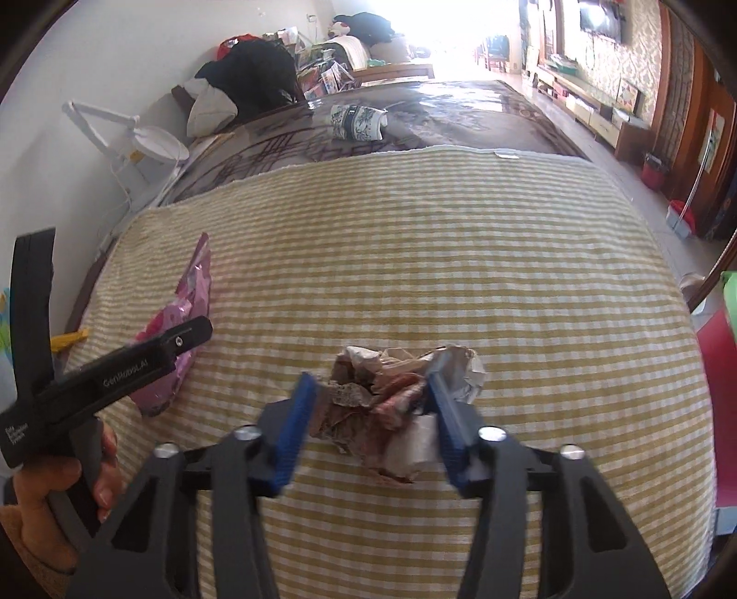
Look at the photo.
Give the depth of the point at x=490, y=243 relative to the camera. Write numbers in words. nineteen centimetres
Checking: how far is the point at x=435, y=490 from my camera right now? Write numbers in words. twelve centimetres
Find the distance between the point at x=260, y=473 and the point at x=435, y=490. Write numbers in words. ten centimetres
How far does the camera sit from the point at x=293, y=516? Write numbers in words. twelve centimetres
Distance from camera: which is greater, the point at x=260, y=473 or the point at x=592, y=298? the point at x=592, y=298
